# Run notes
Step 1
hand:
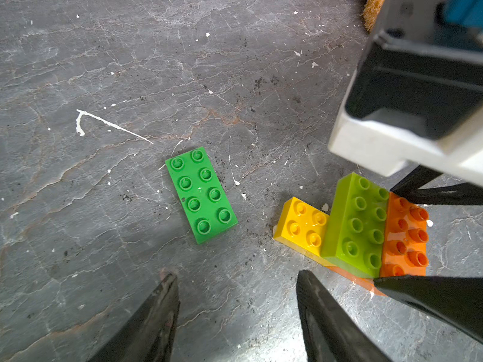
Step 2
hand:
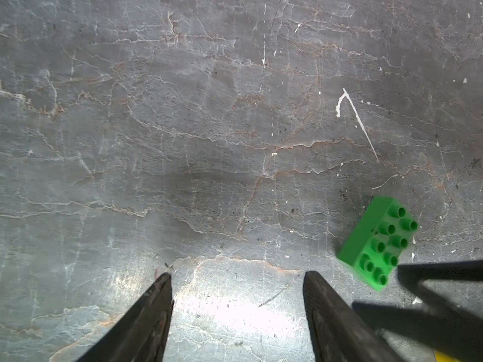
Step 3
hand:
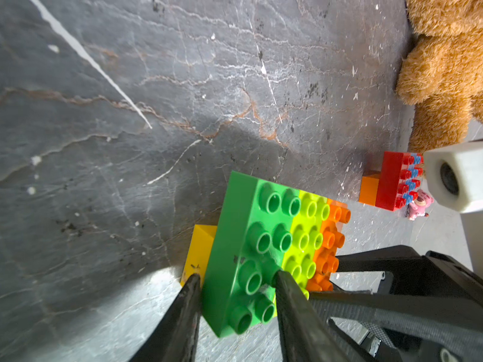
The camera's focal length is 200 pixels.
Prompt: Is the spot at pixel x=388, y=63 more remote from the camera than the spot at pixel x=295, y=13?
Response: Yes.

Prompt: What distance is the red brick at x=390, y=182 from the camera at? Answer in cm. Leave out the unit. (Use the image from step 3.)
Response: 23.5

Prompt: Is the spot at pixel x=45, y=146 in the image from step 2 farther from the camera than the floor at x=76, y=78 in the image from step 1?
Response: No.

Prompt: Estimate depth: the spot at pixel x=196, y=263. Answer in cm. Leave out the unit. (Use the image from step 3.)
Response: 10.1

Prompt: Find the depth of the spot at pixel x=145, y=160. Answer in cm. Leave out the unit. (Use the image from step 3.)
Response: 9.0

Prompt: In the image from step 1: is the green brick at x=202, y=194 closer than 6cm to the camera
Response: No.

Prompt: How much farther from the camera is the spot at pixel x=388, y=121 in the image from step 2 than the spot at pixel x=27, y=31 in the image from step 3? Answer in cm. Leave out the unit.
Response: 12.7

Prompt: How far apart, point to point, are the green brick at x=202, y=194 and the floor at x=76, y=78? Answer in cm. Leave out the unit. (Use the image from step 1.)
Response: 15.9

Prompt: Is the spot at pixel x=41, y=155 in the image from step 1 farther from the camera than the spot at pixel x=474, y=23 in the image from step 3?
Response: No.

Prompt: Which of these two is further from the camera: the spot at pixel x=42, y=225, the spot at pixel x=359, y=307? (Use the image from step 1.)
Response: spot at pixel x=359, y=307

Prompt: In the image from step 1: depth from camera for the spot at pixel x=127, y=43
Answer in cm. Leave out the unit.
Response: 20.5

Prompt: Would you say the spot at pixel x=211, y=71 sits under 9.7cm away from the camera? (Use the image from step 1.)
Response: No.

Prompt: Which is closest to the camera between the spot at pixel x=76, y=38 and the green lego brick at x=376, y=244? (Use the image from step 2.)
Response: spot at pixel x=76, y=38

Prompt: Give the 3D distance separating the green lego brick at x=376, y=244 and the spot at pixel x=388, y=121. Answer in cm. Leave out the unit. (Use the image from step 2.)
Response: 10.6

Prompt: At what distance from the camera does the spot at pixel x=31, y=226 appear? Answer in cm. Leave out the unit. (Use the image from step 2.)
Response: 12.2

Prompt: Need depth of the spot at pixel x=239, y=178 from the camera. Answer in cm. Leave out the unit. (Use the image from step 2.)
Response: 15.3

